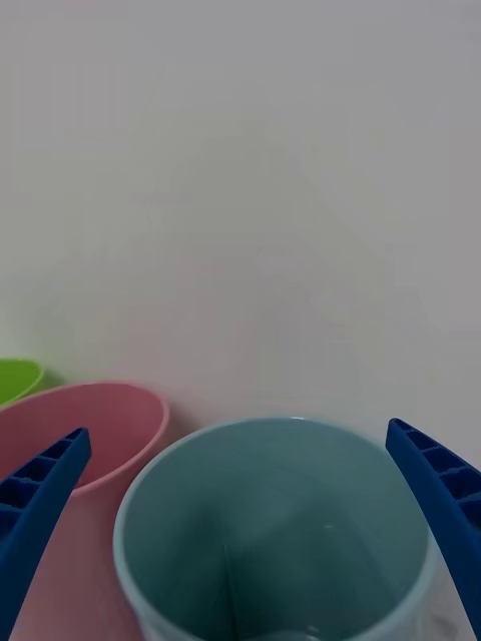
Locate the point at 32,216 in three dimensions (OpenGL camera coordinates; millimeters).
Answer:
(-190, 100, -364)

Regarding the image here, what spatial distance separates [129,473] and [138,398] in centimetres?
10.8

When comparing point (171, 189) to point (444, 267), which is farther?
point (171, 189)

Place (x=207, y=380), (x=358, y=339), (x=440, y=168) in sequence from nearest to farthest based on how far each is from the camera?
(x=440, y=168) < (x=358, y=339) < (x=207, y=380)

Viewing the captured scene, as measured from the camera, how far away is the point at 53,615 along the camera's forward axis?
254 millimetres

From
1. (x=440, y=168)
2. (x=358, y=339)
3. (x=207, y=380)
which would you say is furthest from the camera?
(x=207, y=380)

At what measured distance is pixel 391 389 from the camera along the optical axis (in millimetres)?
258

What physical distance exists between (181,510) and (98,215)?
0.781 feet

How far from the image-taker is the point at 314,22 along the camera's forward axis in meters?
0.218

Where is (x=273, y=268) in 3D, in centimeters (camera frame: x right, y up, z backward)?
(2.5, 3.7, -27.0)

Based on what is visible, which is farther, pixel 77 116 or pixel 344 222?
pixel 77 116

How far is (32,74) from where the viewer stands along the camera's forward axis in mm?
314

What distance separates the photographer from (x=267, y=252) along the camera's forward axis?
10.57 inches

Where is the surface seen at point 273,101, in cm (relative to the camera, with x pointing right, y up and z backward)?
(2.2, 13.6, -23.9)

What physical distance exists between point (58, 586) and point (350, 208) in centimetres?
29.7

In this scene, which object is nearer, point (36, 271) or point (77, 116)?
point (77, 116)

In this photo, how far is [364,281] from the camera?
245 mm

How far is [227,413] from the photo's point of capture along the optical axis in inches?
13.06

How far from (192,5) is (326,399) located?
27.3 cm

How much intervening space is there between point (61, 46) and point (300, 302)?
0.867 feet

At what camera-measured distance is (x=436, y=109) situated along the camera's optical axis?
7.92 inches

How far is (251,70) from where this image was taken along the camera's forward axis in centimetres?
23.9

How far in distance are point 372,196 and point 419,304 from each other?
0.070 metres
